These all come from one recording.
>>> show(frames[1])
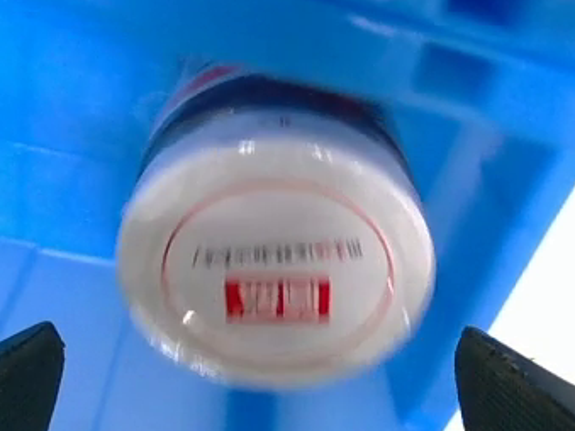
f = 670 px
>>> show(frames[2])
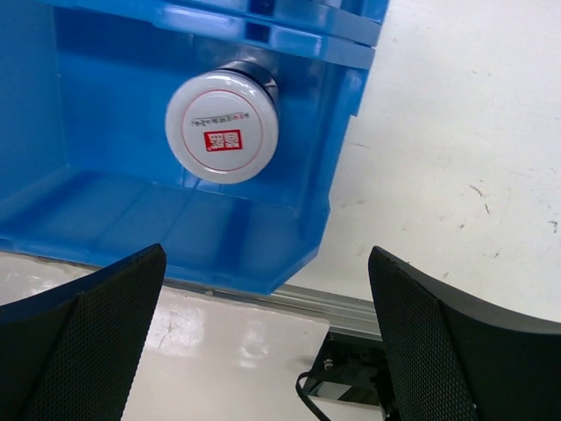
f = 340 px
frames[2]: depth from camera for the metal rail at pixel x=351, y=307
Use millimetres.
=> 369
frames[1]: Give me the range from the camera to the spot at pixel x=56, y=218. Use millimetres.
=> 235
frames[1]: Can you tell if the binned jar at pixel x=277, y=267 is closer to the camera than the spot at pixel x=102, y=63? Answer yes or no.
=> Yes
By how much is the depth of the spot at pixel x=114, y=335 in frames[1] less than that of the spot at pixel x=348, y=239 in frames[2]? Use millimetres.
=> 112
